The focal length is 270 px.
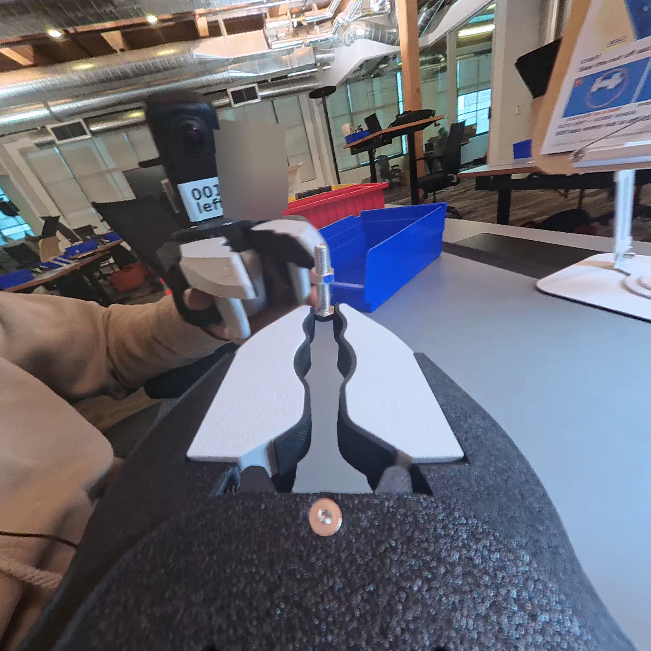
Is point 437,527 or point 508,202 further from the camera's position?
point 508,202

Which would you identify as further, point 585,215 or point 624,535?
point 585,215

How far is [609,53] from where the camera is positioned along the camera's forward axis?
0.932 feet

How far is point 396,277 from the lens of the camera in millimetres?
457

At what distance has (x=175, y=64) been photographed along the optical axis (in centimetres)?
414.3

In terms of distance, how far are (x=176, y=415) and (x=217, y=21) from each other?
608.6 cm

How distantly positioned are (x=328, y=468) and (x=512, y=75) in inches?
229.98

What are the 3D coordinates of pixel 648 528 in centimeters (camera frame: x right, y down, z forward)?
(18.0, 11.3, 15.2)

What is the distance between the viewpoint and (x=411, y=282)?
494mm

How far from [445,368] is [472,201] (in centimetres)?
499.3

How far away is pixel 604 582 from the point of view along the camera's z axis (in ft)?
0.455

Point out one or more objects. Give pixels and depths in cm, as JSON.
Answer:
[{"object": "blue bin", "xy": [394, 253], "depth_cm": 42.7}, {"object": "white sign stand", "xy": [598, 281], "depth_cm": 35.8}, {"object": "red bin", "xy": [338, 204], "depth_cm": 85.9}, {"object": "counter", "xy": [493, 352], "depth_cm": 29.6}, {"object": "bolt", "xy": [322, 281], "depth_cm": 11.9}]

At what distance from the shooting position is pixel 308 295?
0.181 metres

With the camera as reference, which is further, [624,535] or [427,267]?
[427,267]

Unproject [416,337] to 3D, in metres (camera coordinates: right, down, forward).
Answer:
(0.116, 0.015, 0.350)

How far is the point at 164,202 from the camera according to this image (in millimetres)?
3017

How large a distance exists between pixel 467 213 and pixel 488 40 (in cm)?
353.1

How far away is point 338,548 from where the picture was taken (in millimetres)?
46
